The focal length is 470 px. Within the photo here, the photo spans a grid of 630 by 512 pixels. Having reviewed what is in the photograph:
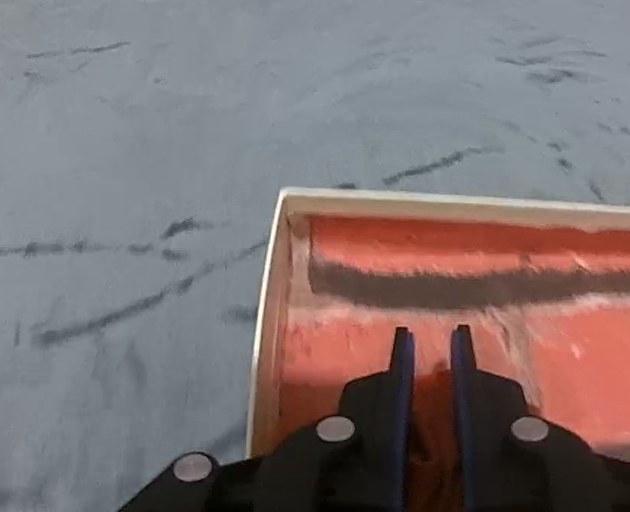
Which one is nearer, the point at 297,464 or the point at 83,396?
the point at 297,464

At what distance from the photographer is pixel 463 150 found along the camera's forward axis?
231 millimetres

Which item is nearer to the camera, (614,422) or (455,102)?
(614,422)

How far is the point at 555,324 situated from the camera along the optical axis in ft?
0.583

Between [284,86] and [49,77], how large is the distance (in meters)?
0.177

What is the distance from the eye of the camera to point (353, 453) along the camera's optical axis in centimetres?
7.6

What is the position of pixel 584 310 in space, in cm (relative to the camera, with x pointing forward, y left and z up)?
(18.0, -11.6, -2.6)

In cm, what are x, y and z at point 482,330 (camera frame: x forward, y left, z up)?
(17.8, -6.6, -3.1)

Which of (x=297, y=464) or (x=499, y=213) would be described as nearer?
(x=297, y=464)

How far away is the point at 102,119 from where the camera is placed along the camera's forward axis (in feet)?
0.821

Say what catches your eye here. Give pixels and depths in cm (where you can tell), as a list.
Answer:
- scrunchie [428,447]
- shallow cream box [269,317]: 15.9 cm

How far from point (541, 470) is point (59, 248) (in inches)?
8.59

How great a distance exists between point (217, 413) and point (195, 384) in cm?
1.4

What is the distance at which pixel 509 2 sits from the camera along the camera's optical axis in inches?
12.34

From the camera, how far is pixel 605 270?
0.622 ft

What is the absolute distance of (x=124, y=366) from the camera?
176 mm

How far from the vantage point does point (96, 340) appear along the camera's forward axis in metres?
0.181

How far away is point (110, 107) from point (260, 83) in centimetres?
9.5
